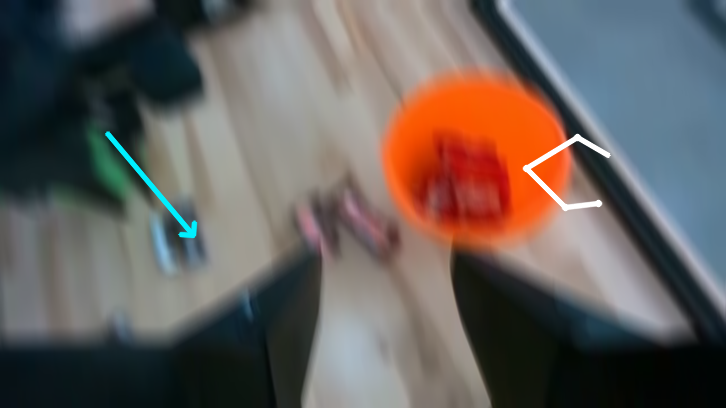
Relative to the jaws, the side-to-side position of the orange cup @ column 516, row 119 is 13.0 cm to the right.
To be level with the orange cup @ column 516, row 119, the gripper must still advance 24.7 cm.
